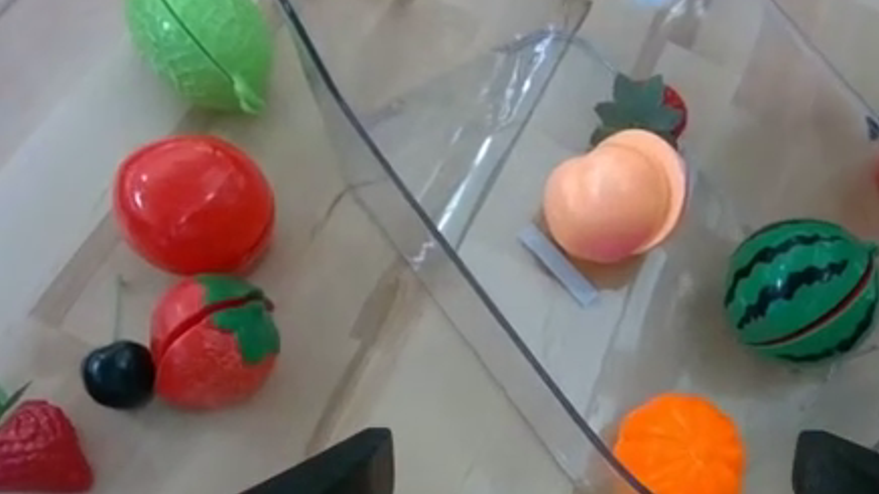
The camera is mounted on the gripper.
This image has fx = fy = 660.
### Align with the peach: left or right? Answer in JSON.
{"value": "right"}

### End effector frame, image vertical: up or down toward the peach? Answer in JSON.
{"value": "up"}

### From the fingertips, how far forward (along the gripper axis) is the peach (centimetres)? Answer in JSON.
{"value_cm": 17.0}

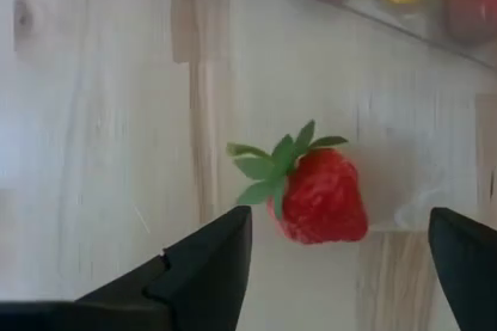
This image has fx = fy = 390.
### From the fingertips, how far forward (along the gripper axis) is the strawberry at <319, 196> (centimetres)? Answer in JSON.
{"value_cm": 1.4}

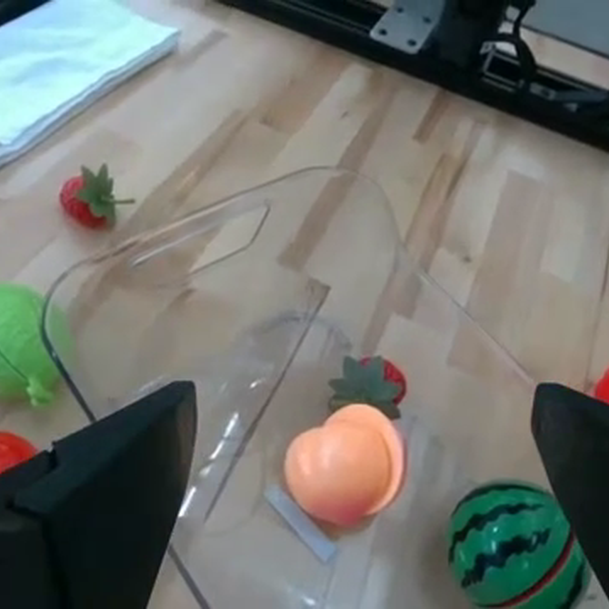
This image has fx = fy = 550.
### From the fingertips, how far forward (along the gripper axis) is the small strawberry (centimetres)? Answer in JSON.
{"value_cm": 16.9}

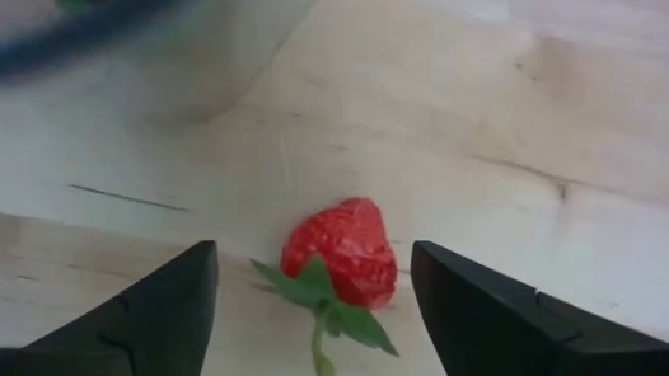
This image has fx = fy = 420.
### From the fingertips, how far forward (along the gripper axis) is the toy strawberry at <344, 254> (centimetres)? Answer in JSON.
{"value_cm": 0.7}

